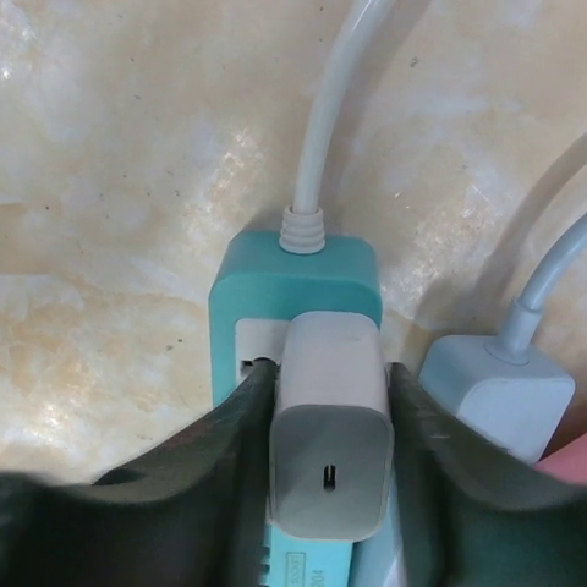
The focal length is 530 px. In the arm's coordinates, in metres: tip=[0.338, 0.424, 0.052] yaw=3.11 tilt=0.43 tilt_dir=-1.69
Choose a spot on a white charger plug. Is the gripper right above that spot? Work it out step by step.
White charger plug: pixel (332, 434)
Spot straight below the gripper: (334, 370)
Gap right in the image ≈ -0.001 m
Gap up in the image ≈ 0.005 m (measured parallel to the ground, though from here the point appears below the landing spot)
Image right, in the arm's axes = (cos(yaw), sin(yaw)) = (cos(3.11), sin(3.11)) = (-1.000, 0.032)
Image up, in the arm's axes = (-sin(yaw), cos(yaw)) = (-0.032, -1.000)
Move = gap right · image right + gap up · image up = -0.001 · (-1.000, 0.032) + 0.005 · (-0.032, -1.000) = (0.001, -0.005) m
New position = tip + move = (0.338, 0.424) + (0.001, -0.005) = (0.339, 0.419) m
Length of the move = √(0.001² + (-0.005)²) = 0.005 m
Lined up (within 0.02 m)? 0.005 < 0.02, so yes
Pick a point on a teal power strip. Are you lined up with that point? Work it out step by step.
Teal power strip: pixel (274, 284)
Spot straight below the gripper: (334, 370)
Gap right in the image ≈ -0.016 m
Gap up in the image ≈ 0.024 m
Image right, in the arm's axes = (cos(yaw), sin(yaw)) = (cos(3.11), sin(3.11)) = (-1.000, 0.032)
Image up, in the arm's axes = (-sin(yaw), cos(yaw)) = (-0.032, -1.000)
Move = gap right · image right + gap up · image up = -0.016 · (-1.000, 0.032) + 0.024 · (-0.032, -1.000) = (0.015, -0.025) m
New position = tip + move = (0.338, 0.424) + (0.015, -0.025) = (0.353, 0.399) m
Length of the move = √(0.015² + (-0.025)²) = 0.029 m
Lined up (within 0.02 m)? 0.029 ≥ 0.02, so no
